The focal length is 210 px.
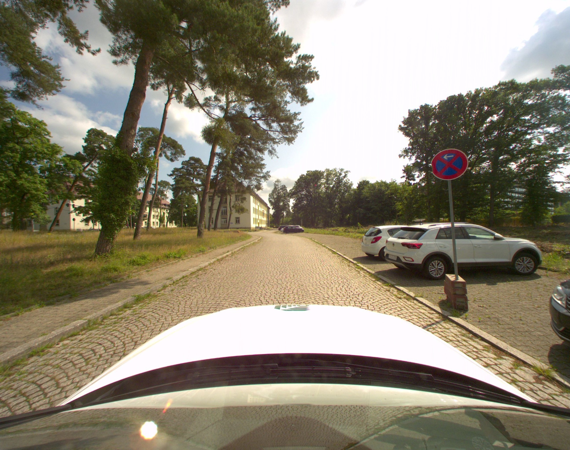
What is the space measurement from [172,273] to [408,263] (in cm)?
726

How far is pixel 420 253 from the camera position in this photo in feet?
19.4

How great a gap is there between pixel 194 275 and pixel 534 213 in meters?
49.1

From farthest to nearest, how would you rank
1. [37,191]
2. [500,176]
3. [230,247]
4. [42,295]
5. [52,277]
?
[500,176] > [37,191] > [230,247] > [52,277] > [42,295]

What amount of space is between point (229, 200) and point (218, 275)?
177 feet

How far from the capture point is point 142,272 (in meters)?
6.96

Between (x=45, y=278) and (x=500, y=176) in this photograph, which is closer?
(x=45, y=278)

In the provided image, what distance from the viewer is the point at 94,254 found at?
8735mm

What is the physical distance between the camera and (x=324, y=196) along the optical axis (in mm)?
78547

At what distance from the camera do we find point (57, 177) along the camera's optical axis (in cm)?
3515

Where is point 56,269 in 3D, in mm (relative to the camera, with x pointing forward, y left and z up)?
(6172, 6740, -1312)

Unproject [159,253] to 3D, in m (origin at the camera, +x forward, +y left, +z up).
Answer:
(10.10, 6.11, -1.38)

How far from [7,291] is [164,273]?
316 centimetres

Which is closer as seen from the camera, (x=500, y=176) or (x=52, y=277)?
(x=52, y=277)

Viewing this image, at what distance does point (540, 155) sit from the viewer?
3668 cm

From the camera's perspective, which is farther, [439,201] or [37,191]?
[439,201]

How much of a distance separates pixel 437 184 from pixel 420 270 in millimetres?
50571

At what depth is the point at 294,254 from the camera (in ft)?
36.8

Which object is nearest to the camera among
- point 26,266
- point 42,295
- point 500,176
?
point 42,295

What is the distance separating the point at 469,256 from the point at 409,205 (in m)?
55.1

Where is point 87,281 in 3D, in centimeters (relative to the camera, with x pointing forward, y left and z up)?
(554, 524, -148)

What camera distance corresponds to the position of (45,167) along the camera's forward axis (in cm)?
3307

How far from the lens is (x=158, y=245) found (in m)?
12.8
